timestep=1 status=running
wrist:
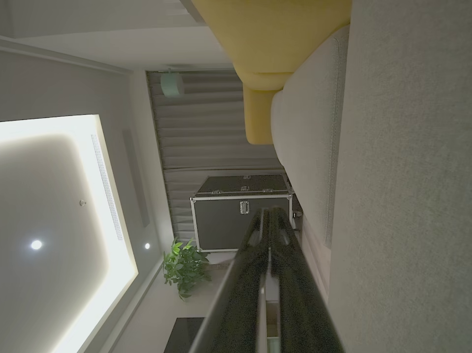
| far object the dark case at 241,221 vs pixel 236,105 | Pixel 236,105. |
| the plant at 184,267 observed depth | 3.34 metres. |
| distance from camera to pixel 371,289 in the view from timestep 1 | 0.23 metres. |
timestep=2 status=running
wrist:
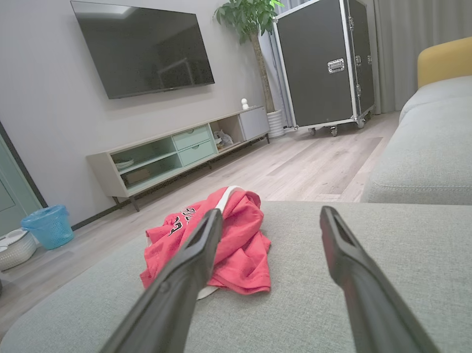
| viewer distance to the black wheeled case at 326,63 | 2.34 metres. |
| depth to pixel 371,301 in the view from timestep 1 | 0.23 metres. |
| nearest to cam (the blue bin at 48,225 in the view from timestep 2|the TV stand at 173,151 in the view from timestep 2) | The blue bin. |
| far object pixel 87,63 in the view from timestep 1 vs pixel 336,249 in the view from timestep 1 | Pixel 87,63 in the view from timestep 1. |
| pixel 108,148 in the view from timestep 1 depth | 3.15 metres. |
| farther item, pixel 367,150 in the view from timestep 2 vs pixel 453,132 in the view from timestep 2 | Pixel 367,150 in the view from timestep 2. |
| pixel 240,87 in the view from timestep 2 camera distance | 3.27 metres. |
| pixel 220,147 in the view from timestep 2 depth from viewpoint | 2.76 metres. |
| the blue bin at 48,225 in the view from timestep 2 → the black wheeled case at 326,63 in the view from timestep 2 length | 2.61 metres. |
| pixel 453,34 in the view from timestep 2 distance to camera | 2.36 metres. |
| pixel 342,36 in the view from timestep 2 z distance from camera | 2.17 metres. |
